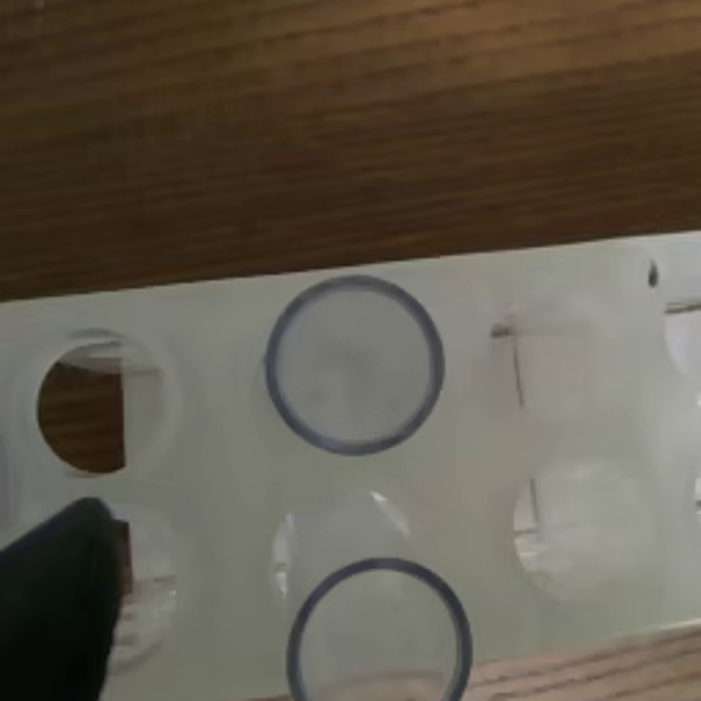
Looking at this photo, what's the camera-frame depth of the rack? Approx. 0.125 m
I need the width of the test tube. Approx. 0.024 m
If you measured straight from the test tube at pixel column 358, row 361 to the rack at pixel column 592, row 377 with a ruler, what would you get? Approx. 0.033 m
